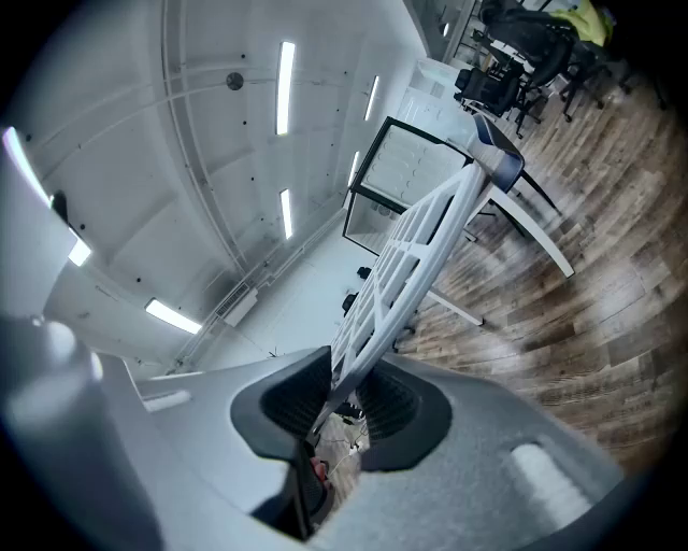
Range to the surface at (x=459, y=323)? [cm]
About 124.0 centimeters

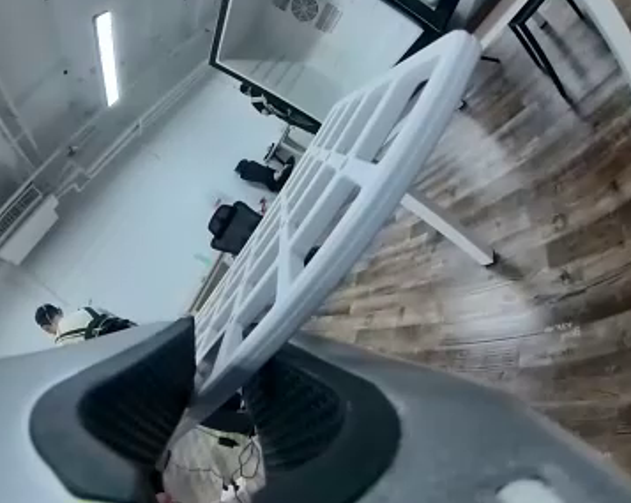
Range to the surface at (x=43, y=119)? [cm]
About 172.6 centimeters

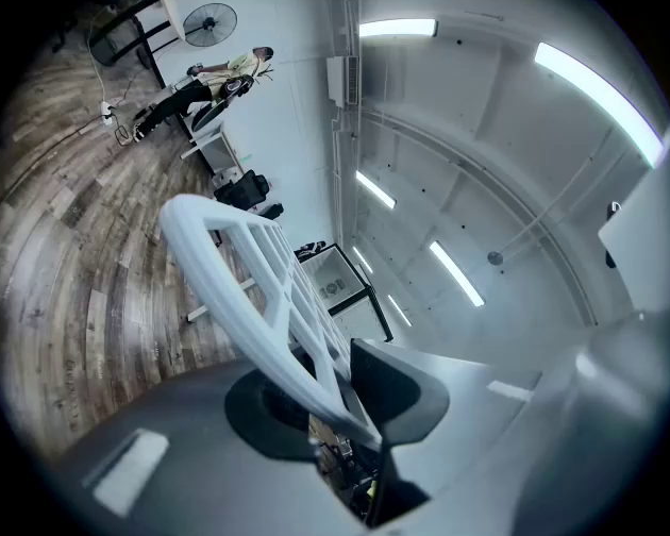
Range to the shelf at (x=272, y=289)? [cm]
About 6.6 centimeters

